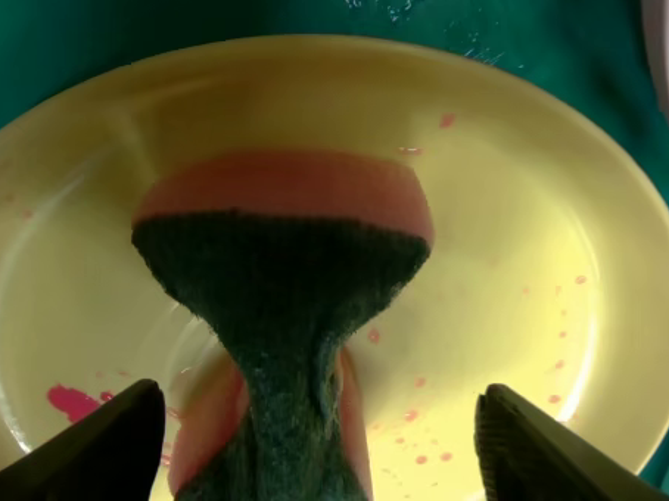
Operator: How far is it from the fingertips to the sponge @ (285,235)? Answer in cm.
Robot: 4.0 centimetres
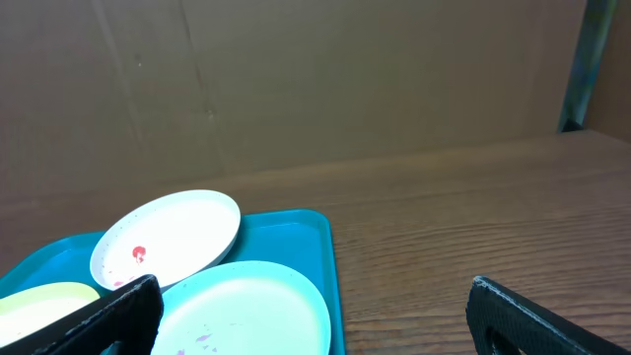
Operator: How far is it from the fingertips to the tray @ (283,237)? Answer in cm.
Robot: 33.4 centimetres
